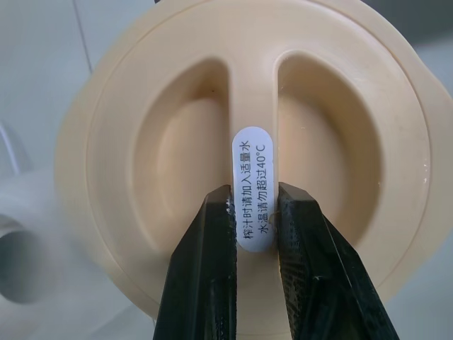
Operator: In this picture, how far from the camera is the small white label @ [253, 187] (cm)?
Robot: 8.8 centimeters
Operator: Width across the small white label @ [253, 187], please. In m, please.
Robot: 0.013 meters
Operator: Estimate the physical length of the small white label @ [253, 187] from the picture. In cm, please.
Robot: 4.0 centimeters
